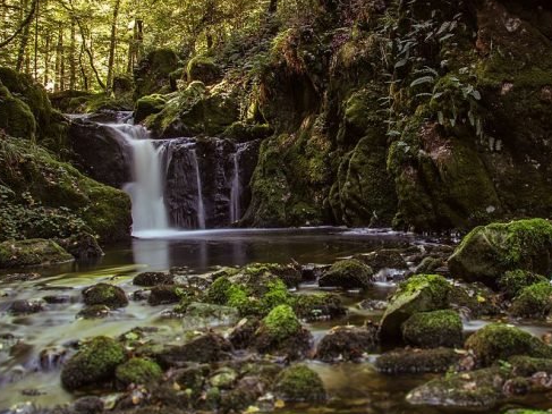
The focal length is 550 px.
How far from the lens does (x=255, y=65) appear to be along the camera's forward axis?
707 inches

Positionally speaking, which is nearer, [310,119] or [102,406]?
[102,406]

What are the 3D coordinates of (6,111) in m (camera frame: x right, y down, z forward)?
(-6.63, -2.37, 14.10)

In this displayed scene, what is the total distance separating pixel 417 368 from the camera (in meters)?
4.13

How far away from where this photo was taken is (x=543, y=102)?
9.70 metres

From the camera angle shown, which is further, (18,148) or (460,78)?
(18,148)

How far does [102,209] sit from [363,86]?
6972 millimetres

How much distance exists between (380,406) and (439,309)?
1780 millimetres

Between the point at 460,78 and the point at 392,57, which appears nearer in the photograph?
the point at 460,78

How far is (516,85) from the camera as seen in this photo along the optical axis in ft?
32.6

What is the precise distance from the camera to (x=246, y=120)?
18.6 m

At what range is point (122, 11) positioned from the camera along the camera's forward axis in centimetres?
1118

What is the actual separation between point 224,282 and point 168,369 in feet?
6.31

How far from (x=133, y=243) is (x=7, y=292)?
5.63 m

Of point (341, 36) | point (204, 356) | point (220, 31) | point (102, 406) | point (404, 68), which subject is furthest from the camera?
point (220, 31)

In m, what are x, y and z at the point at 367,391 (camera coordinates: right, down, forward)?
(0.64, 1.27, 3.83)

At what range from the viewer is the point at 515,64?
10.1m

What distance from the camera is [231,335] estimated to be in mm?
4871

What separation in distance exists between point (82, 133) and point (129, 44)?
46.5ft

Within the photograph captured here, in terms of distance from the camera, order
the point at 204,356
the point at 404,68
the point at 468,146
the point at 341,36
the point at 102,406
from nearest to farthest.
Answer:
the point at 102,406
the point at 204,356
the point at 468,146
the point at 404,68
the point at 341,36

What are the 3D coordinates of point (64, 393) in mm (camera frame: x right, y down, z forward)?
(-1528, 1344, 4228)

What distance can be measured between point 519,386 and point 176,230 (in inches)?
522

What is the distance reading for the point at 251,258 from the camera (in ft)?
32.1
